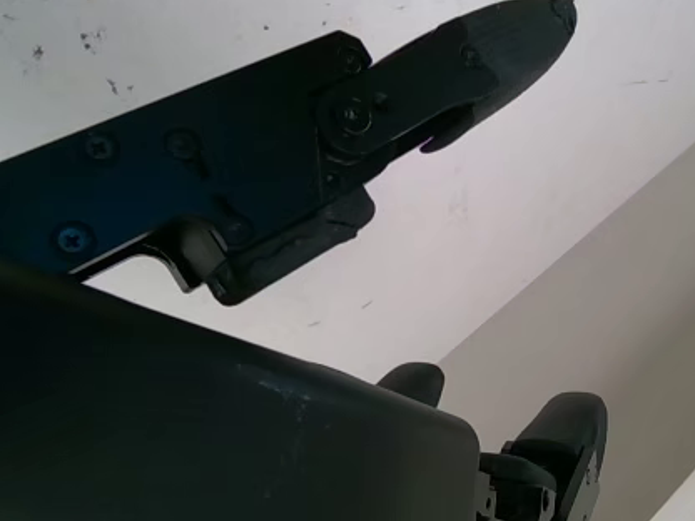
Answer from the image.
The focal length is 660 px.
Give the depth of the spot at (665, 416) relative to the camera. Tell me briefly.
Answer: The camera sees the spot at (665, 416) at a depth of 85.8 cm.
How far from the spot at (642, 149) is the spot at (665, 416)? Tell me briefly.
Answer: The estimated distance from the spot at (642, 149) to the spot at (665, 416) is 38.9 cm.
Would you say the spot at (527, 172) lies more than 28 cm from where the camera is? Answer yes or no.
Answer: Yes
